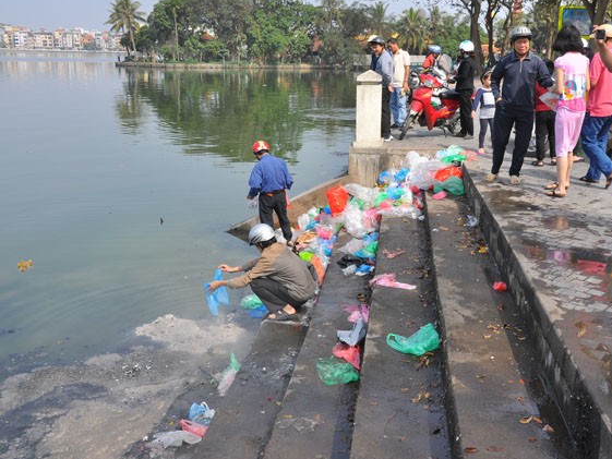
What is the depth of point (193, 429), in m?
3.867
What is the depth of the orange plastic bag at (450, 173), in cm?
702.3
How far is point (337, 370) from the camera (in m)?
3.688
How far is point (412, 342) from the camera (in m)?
3.566
